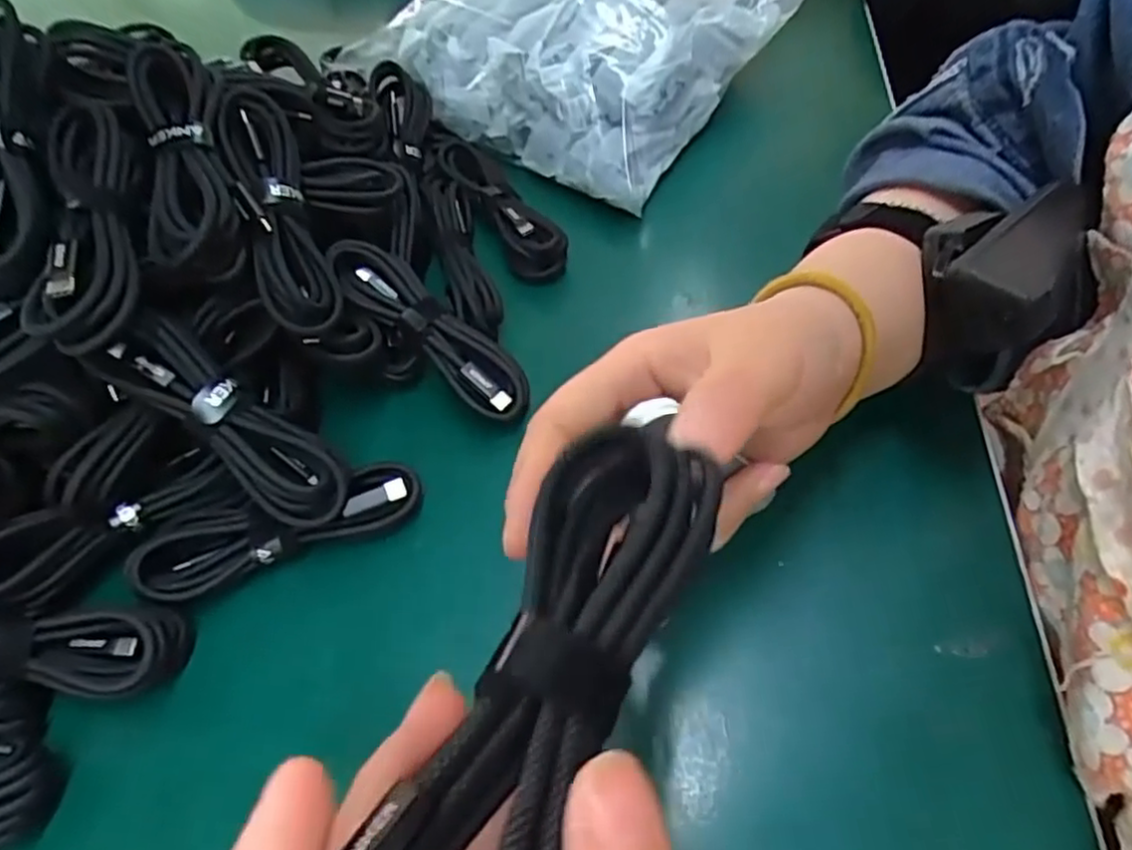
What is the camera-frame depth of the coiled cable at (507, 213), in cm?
39.9
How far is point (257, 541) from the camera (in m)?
0.28
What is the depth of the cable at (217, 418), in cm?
27.3
